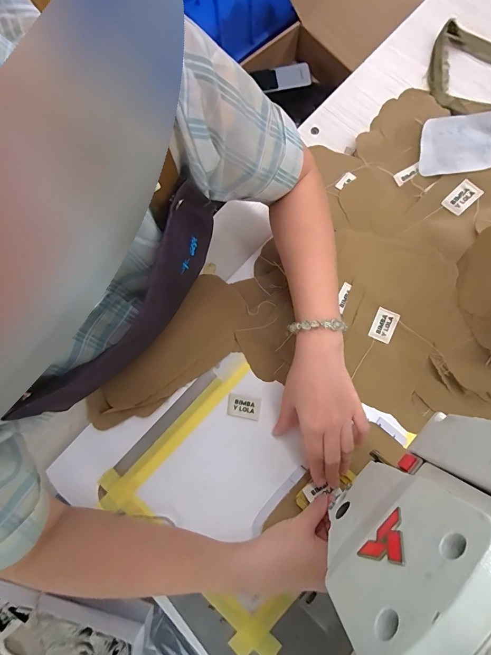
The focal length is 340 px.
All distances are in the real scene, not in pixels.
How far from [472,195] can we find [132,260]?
0.409m

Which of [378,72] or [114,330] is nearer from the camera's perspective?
[114,330]

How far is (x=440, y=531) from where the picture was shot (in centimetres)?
18.1

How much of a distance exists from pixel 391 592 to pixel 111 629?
351 mm

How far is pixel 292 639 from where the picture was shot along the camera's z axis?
381mm

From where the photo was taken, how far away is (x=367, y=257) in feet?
1.418

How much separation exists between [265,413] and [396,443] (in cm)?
15.7

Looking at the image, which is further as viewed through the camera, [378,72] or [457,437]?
[378,72]

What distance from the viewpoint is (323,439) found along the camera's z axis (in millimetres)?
355

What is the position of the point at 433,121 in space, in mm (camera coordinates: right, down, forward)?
(239, -261, 430)

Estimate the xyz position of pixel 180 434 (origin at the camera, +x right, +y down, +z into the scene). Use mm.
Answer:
(-82, 135, 427)

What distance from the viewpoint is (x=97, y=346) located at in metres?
0.327

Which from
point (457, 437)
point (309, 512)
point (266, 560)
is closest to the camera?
point (457, 437)

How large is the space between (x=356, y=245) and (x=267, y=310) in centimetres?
14.5

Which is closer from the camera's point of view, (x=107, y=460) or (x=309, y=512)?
(x=309, y=512)

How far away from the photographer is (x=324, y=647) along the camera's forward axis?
378 mm

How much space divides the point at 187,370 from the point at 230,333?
0.237 ft

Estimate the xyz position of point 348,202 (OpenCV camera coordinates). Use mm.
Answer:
(137, -167, 452)

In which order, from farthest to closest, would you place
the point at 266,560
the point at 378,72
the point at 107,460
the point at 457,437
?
the point at 378,72
the point at 107,460
the point at 266,560
the point at 457,437

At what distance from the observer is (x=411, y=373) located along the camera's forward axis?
1.338 ft

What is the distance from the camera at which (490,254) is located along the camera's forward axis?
1.174 ft

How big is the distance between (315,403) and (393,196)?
29.4 cm

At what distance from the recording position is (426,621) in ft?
0.495
